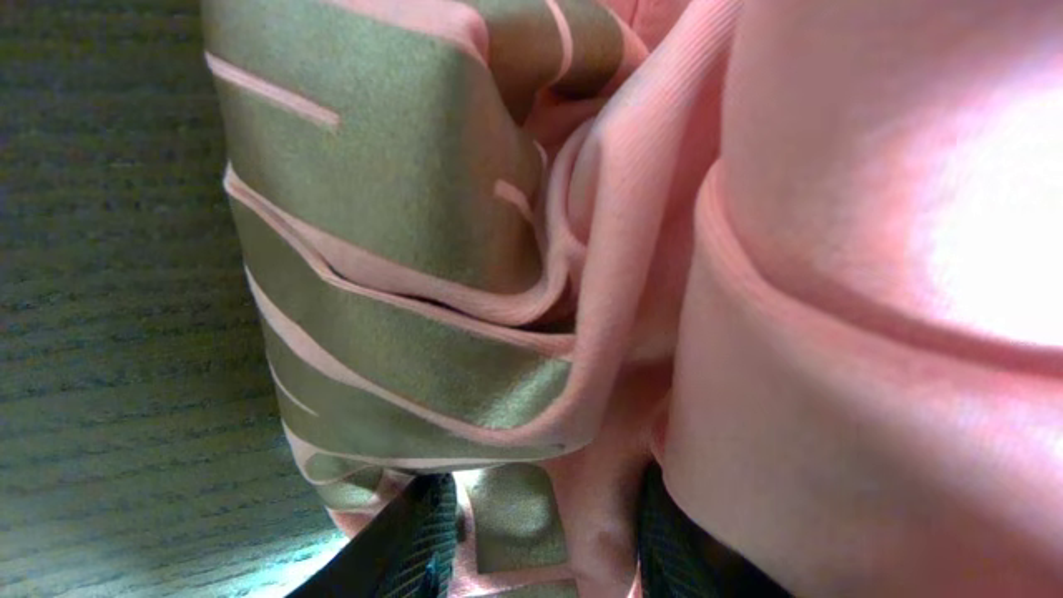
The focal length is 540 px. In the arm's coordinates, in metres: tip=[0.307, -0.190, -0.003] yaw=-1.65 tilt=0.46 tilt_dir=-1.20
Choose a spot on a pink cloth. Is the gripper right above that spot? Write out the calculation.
Pink cloth: at (831, 299)
Spot straight below the gripper: (531, 491)
Error right in the picture ≈ 0.018 m
Error up in the picture ≈ 0.043 m
Picture right, in the arm's axes = (cos(yaw), sin(yaw)) = (cos(-1.65), sin(-1.65)) = (-0.079, -0.997)
Picture up, in the arm's axes = (-sin(yaw), cos(yaw)) = (0.997, -0.079)
Move = error right × picture right + error up × picture up = 0.018 × (-0.079, -0.997) + 0.043 × (0.997, -0.079) = (0.041, -0.021) m
New position = tip + move = (0.307, -0.190) + (0.041, -0.021) = (0.348, -0.211) m
Length of the move = √(0.041² + (-0.021)²) = 0.046 m
Lined up (within 0.02 m)? 0.046 ≥ 0.02, so no
